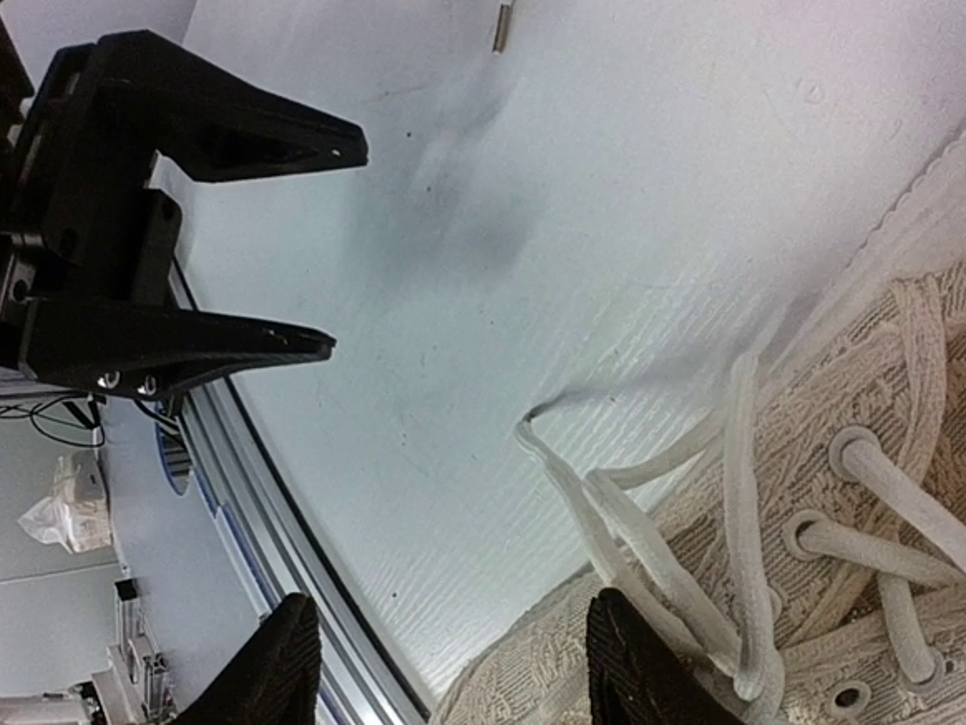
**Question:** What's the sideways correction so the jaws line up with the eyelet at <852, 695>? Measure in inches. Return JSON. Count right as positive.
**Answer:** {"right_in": 2.7}

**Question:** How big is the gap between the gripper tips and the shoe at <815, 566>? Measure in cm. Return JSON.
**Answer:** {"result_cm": 6.1}

